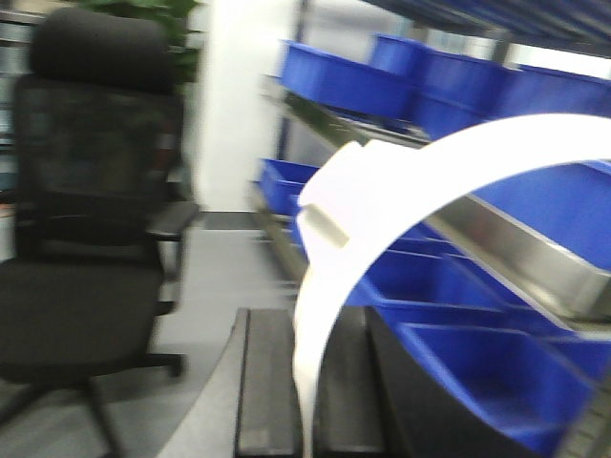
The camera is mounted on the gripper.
**is the pipe seen at 383,191 closer than 0.075 m to the camera
(yes/no)**
No

**the spot at pixel 98,85 further than 0.68 m from cam
(yes/no)**
Yes

**Find the distance between the spot at pixel 204,262 and the camera. (Unit: meters)**
Approximately 2.31 m

**Looking at this photo, what's the depth of the spot at pixel 95,289? (Unit: meters)**
Approximately 1.34 m

